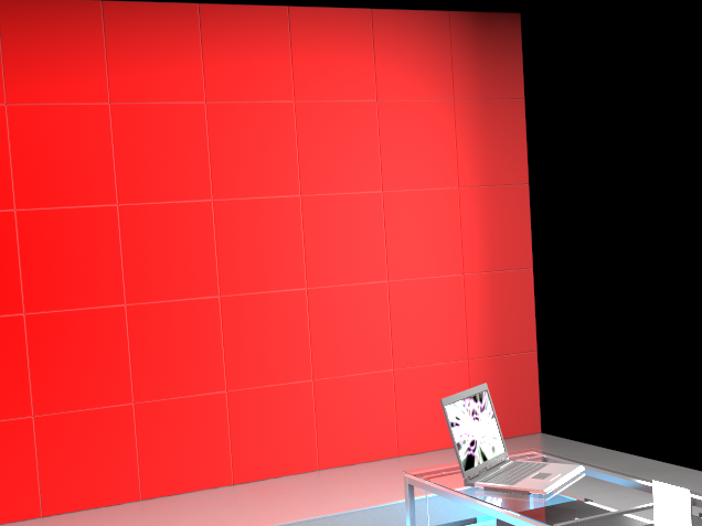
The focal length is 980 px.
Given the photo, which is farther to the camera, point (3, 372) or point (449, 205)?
point (449, 205)

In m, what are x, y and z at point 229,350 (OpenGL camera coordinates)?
(-0.64, -0.46, -5.07)

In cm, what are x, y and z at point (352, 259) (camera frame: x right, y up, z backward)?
(1, 2, -541)

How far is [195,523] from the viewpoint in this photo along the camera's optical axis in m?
4.40

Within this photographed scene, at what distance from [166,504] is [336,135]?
2.15 meters

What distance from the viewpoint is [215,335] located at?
16.5ft

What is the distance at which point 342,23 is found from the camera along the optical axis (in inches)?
212

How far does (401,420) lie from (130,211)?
6.35ft

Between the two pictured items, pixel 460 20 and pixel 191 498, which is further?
pixel 460 20

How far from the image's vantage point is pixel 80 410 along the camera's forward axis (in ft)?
15.4

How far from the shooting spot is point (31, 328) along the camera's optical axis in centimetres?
460

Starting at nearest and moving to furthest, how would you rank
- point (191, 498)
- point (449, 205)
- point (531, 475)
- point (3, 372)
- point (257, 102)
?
point (531, 475)
point (3, 372)
point (191, 498)
point (257, 102)
point (449, 205)

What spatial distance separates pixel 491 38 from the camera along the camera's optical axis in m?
5.83

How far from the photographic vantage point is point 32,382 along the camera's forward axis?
4600 mm

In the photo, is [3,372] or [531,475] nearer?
[531,475]

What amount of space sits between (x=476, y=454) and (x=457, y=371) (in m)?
2.48

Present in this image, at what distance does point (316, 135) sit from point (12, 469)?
91.8 inches

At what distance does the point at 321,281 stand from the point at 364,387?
65cm

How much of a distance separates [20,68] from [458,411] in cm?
275

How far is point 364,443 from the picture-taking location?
5438 mm

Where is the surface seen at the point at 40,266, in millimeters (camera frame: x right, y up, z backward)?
(-1497, -14, -4623)

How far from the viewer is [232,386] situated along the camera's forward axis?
5.07 m

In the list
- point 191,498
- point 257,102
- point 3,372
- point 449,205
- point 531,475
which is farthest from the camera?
point 449,205
